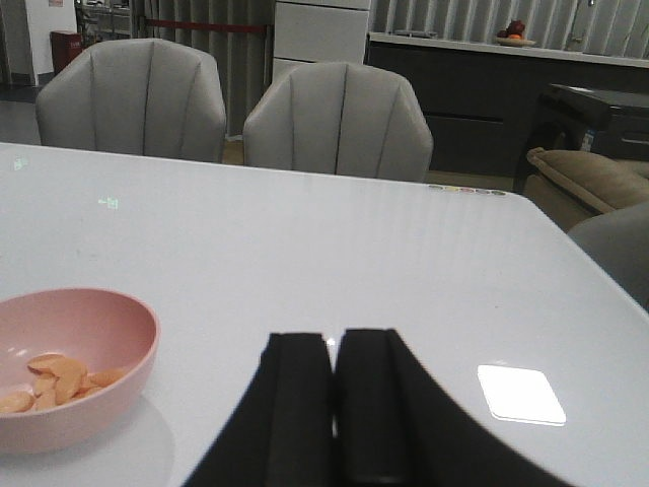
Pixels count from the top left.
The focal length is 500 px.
Input: Sideways, where's the pink bowl at (104,329) compared to the fingertips?
A: 17 cm to the right B: 17 cm to the left
Output: B: 17 cm to the left
Input: How much approach distance remains between the fingertips and the pink bowl at (104,329)?
A: 23 cm B: 14 cm C: 40 cm D: 8 cm
Output: A: 23 cm
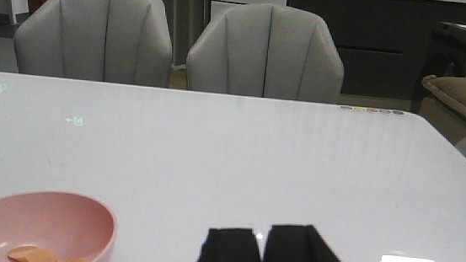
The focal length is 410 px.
Input: Sideways, where's the bowl at (66,223) compared to the fingertips?
A: 17 cm to the right B: 17 cm to the left
Output: B: 17 cm to the left
Input: How much approach distance remains between the fingertips and the bowl at (66,223)?
A: 47 cm B: 23 cm
Output: B: 23 cm
